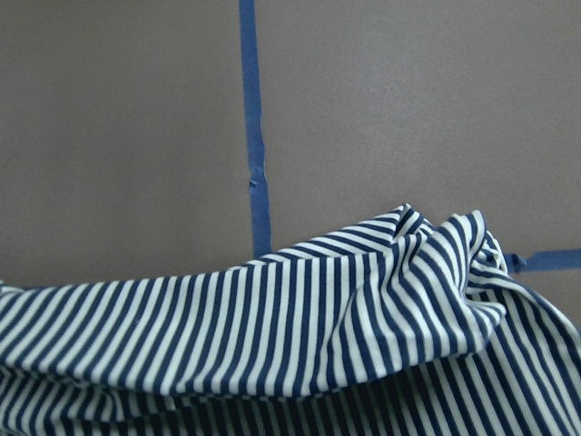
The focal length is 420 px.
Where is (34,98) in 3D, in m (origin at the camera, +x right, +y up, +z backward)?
(-0.152, 0.070, -0.247)

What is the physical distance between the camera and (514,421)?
6.62 inches

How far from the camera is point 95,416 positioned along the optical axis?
0.171 m

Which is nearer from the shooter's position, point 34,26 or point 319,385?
point 319,385

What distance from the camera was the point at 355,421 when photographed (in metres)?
0.178

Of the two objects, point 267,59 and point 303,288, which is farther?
point 267,59

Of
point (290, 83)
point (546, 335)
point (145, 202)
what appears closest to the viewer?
point (546, 335)

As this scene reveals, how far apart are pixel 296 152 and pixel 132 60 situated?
118 mm

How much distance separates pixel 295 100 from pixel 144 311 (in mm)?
142

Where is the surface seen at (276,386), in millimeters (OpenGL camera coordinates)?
(-6, -66, -163)

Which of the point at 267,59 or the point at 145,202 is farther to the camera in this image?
the point at 267,59

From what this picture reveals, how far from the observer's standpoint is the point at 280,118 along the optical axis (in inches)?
9.50

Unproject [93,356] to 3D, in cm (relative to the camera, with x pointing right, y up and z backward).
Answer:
(-8.1, -5.7, -17.1)

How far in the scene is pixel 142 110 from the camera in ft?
0.799

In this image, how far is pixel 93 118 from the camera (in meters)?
0.242

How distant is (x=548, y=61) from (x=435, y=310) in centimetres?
18.5

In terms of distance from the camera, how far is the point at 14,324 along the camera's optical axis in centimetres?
18.0

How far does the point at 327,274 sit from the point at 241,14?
0.179 m

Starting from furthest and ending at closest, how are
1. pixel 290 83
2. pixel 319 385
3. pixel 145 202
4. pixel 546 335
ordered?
pixel 290 83, pixel 145 202, pixel 546 335, pixel 319 385

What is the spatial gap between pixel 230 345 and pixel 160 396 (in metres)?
0.036

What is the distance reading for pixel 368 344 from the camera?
0.162 meters

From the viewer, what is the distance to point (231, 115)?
242mm

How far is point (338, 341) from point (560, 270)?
126mm
